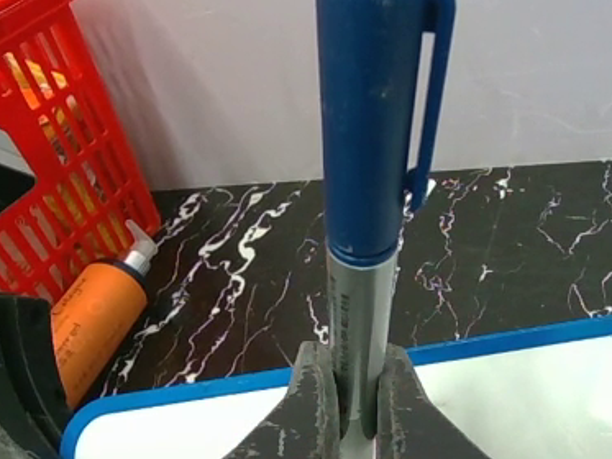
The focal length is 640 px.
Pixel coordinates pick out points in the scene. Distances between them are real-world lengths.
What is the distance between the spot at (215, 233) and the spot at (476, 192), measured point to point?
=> 24.4 cm
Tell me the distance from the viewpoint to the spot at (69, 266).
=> 55.4 cm
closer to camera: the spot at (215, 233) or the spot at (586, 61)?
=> the spot at (586, 61)
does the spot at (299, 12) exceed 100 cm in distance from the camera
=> no
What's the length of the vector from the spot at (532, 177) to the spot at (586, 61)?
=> 9.9 cm
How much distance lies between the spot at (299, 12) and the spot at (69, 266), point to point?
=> 28.0 cm
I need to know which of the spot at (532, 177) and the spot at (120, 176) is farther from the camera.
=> the spot at (120, 176)
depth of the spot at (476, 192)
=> 52.4 cm
